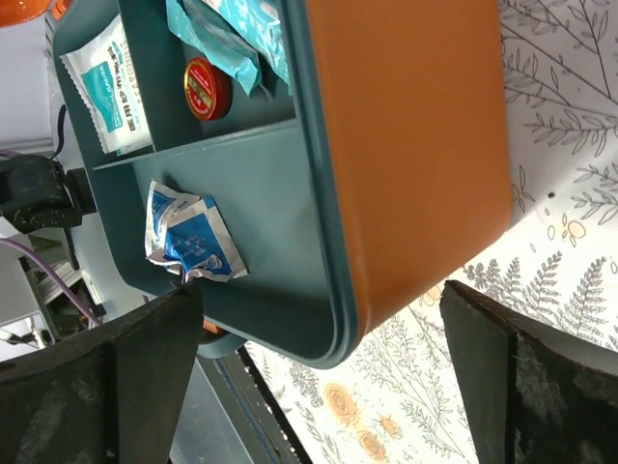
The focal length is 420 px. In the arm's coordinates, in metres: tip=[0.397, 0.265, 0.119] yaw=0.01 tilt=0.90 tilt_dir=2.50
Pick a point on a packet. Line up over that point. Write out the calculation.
Packet: pixel (99, 63)
Spot straight below the gripper: (475, 214)
Offset right in the image ≈ -0.172 m
Offset up in the image ≈ 0.079 m
Image right, in the arm's axes = (cos(yaw), sin(yaw)) = (cos(0.01), sin(0.01)) = (1.000, 0.010)
Image up, in the arm's axes = (-sin(yaw), cos(yaw)) = (-0.010, 1.000)
Move = offset right * image right + offset up * image up = -0.172 * (1.000, 0.010) + 0.079 * (-0.010, 1.000) = (-0.173, 0.077) m
Goal = tip + move = (0.397, 0.265) + (-0.173, 0.077) = (0.224, 0.342) m
Distance to move = sqrt((-0.173)^2 + 0.077^2) = 0.189 m
Lined up before the move (within 0.02 m)? 0.189 >= 0.02, so no
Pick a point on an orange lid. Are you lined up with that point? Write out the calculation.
Orange lid: pixel (208, 86)
Spot straight below the gripper: (475, 214)
Offset right in the image ≈ -0.068 m
Offset up in the image ≈ 0.067 m
Image right, in the arm's axes = (cos(yaw), sin(yaw)) = (cos(0.01), sin(0.01)) = (1.000, 0.010)
Image up, in the arm's axes = (-sin(yaw), cos(yaw)) = (-0.010, 1.000)
Move = offset right * image right + offset up * image up = -0.068 * (1.000, 0.010) + 0.067 * (-0.010, 1.000) = (-0.069, 0.066) m
Goal = tip + move = (0.397, 0.265) + (-0.069, 0.066) = (0.328, 0.331) m
Distance to move = sqrt((-0.069)^2 + 0.066^2) = 0.095 m
Lined up (within 0.02 m)? 0.095 >= 0.02, so no
